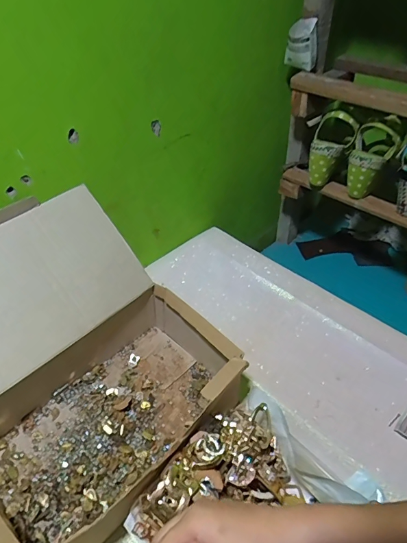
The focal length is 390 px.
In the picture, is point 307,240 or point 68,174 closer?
point 68,174

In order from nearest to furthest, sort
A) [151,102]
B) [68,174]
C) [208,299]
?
1. [68,174]
2. [151,102]
3. [208,299]

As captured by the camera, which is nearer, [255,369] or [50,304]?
[50,304]

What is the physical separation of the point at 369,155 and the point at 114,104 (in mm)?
441

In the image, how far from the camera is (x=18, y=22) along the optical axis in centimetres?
45.1

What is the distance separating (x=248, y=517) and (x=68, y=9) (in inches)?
22.64

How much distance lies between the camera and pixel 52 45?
0.486m

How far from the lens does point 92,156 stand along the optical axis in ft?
1.958

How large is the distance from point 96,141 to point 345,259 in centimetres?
68.5

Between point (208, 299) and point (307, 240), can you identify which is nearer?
point (208, 299)

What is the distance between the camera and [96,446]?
518 millimetres

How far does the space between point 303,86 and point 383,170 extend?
214 mm

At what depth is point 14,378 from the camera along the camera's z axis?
1.625 feet

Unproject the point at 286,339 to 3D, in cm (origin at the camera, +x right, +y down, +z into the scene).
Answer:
(14.0, 11.5, 65.7)

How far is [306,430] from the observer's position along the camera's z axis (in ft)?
1.813

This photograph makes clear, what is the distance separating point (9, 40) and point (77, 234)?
25.0 centimetres

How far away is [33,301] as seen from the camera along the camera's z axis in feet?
1.727

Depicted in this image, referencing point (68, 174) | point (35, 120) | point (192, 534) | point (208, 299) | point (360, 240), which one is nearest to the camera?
point (192, 534)

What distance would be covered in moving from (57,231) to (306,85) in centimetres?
52.2

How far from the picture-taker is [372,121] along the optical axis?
0.707 metres

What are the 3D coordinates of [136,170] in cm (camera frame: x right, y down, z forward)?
(-11.5, -17.3, 66.7)

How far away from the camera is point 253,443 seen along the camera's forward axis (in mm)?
451

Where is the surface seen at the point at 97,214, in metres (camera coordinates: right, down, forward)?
(-0.160, -0.085, 0.590)
